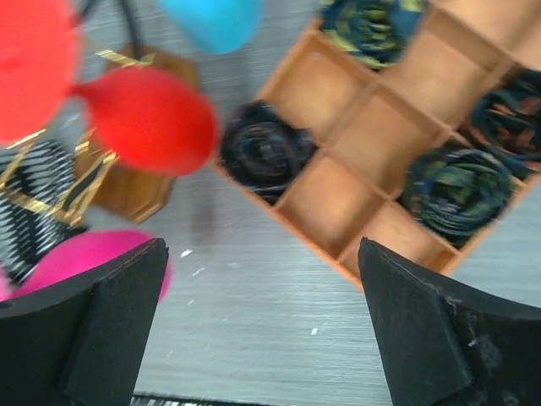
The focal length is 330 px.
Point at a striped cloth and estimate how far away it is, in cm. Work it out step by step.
Position in the image: (459, 188)
Edge pixels: (413, 161), (497, 216)
Size in the image = sqrt((497 - 413)^2 + (216 - 161)^2) = 100 px
Real size ≈ 8.8 cm
Distance from the camera = focal length * real size / size in the image = 330 * 8.8 / 100 = 29.0 cm
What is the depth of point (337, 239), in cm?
38.1
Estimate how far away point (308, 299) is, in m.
0.394
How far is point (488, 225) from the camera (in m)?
0.298
